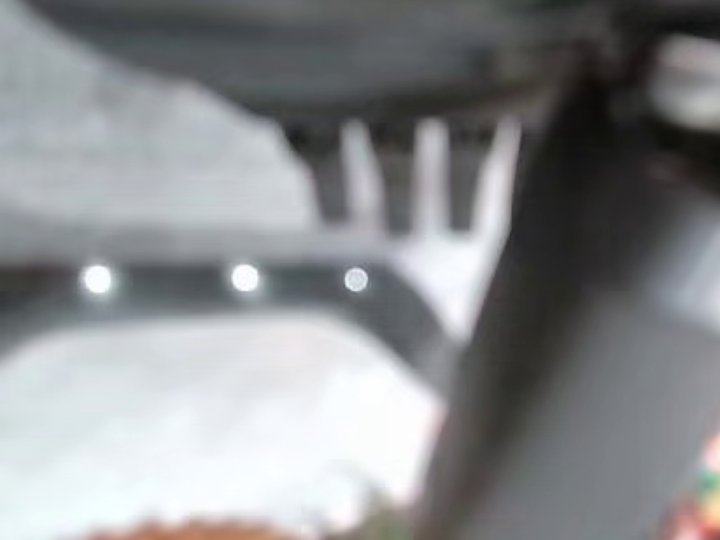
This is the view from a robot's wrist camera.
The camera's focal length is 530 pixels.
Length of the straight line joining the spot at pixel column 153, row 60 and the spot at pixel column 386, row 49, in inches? 1.1 inches
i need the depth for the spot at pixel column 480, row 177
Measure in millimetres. 166 millimetres
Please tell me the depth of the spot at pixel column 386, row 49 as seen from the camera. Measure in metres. 0.060 metres
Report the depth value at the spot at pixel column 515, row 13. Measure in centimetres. 5.2 centimetres
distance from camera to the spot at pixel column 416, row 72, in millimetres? 66 millimetres
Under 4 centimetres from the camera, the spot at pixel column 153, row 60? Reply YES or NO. NO
